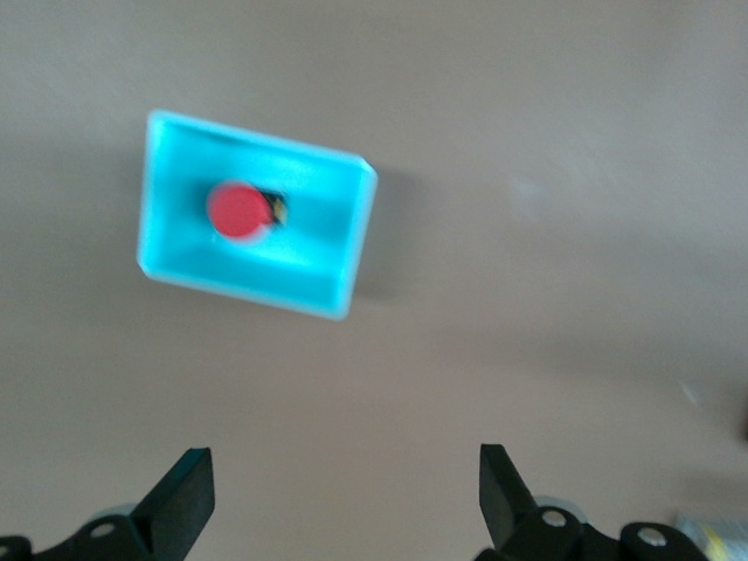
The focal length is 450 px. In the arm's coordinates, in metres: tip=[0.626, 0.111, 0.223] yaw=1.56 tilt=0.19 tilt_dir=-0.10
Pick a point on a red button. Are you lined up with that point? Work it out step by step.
Red button: pixel (240, 210)
Going straight down, the gripper lands at: (369, 283)
Offset right in the picture ~ -0.080 m
Offset up in the picture ~ 0.073 m
Picture right, in the arm's axes = (cos(yaw), sin(yaw)) = (cos(1.56), sin(1.56)) = (0.011, 1.000)
Picture up, in the arm's axes = (-sin(yaw), cos(yaw)) = (-1.000, 0.011)
Move = offset right * picture right + offset up * picture up = -0.080 * (0.011, 1.000) + 0.073 * (-1.000, 0.011) = (-0.074, -0.079) m
New position = tip + move = (0.626, 0.111) + (-0.074, -0.079) = (0.552, 0.032) m
Distance to move = sqrt((-0.074)**2 + (-0.079)**2) = 0.108 m
Lined up (within 0.02 m)? 0.108 >= 0.02, so no
